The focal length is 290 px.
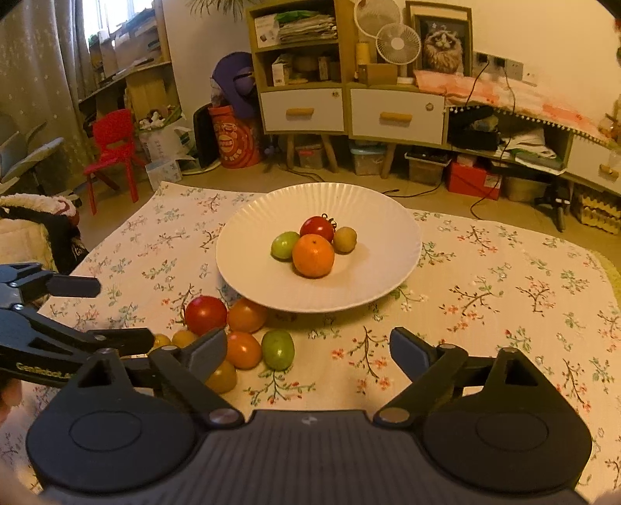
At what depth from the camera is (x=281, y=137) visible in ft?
4.049

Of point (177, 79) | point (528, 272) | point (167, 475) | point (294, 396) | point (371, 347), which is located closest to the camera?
point (167, 475)

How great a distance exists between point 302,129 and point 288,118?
79mm

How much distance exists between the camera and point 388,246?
0.955 feet

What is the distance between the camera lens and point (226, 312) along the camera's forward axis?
257 mm

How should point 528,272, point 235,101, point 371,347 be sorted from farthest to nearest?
point 235,101 > point 528,272 > point 371,347

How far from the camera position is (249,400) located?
205mm

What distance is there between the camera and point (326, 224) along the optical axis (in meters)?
0.310

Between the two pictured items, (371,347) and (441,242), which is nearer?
(371,347)

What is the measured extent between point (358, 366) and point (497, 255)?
21.5cm

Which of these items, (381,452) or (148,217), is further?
(148,217)

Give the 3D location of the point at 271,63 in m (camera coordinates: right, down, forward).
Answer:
(-0.158, -0.857, 1.014)

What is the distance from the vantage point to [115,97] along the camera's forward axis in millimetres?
1348

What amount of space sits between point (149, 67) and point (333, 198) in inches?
66.64

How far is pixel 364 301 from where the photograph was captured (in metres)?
0.217

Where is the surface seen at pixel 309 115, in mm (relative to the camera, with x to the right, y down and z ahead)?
(7, -602, 1058)

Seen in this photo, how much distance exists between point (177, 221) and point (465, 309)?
0.414 m

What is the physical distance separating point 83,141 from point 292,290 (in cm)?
233.0

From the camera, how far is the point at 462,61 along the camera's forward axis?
0.860 m

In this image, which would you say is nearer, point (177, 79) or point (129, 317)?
point (129, 317)

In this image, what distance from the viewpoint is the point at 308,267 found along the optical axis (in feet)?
0.916

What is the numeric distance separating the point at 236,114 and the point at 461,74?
1.036 metres

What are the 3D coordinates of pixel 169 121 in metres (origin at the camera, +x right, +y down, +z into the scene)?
(-0.776, -0.802, 1.349)
